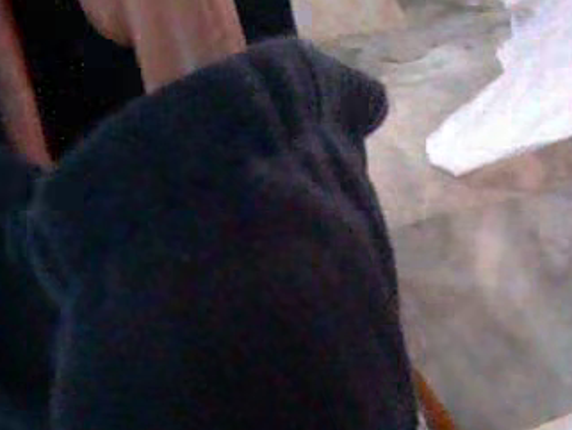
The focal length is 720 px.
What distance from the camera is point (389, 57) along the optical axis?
1082mm

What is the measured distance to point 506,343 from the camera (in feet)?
3.097

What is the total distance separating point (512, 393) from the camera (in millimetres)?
919

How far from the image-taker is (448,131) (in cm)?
100.1

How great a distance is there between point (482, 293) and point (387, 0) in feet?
1.511

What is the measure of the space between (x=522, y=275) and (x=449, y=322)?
5.20 inches

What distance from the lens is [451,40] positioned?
113.1cm

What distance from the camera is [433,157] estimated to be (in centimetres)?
102.6

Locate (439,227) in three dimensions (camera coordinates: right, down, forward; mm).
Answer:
(199, 18, 984)

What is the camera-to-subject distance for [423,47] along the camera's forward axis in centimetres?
110.8

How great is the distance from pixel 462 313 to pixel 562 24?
0.353 m

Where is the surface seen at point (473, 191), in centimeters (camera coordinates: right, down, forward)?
(25.1, -2.9, 102.3)

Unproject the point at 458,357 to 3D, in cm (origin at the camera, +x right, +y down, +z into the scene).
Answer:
(21.3, 17.9, 91.6)

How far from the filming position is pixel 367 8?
43.75 inches

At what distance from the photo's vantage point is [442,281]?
95.2 cm
